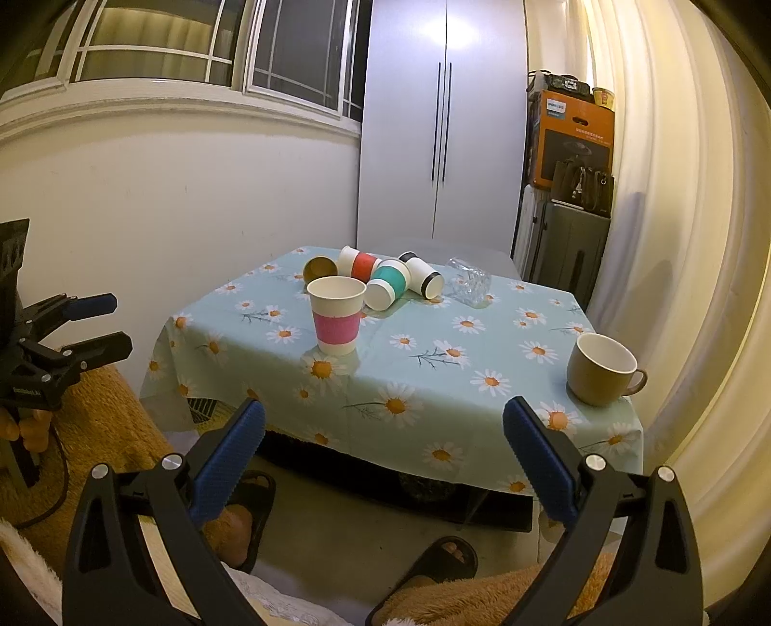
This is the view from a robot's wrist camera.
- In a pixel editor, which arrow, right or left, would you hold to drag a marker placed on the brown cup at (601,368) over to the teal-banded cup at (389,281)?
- Left
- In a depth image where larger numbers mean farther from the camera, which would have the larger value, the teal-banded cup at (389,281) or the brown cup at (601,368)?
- The teal-banded cup
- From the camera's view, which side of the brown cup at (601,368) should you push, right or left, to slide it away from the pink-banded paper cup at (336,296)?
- Left
